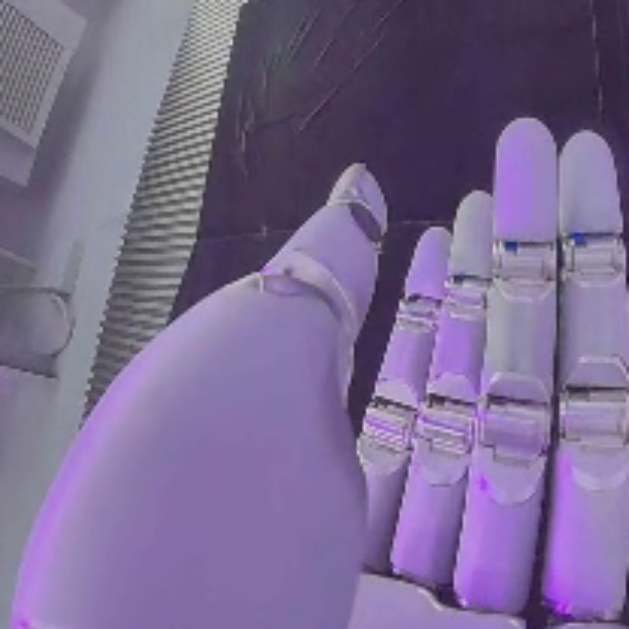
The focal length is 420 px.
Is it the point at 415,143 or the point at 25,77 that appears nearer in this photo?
the point at 415,143

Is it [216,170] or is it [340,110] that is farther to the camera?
[216,170]

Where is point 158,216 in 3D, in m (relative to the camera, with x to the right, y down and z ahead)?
(-0.588, -0.302, 1.471)

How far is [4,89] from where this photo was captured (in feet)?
5.141

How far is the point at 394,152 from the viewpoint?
0.874 meters

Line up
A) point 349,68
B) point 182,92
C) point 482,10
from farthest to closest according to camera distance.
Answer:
point 182,92
point 349,68
point 482,10

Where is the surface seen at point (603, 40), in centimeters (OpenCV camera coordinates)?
(58.5, -45.0, 64.5)

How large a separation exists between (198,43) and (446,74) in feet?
4.025

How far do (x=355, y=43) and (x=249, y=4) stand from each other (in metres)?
0.575

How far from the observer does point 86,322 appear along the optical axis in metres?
1.641

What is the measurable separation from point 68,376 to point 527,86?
1.895 metres

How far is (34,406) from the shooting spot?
169.0cm

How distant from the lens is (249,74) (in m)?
1.235

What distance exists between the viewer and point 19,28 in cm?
153.4

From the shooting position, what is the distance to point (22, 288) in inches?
74.31

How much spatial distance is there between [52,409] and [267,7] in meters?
1.638

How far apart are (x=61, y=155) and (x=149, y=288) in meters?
1.027

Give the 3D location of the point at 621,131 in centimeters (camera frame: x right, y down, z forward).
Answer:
(56.9, -27.7, 61.0)

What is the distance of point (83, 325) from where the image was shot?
5.435ft

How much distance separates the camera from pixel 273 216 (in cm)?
105.2

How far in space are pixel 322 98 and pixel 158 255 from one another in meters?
0.761

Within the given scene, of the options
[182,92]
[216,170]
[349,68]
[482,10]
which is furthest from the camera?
[182,92]

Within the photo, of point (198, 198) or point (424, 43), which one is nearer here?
point (424, 43)
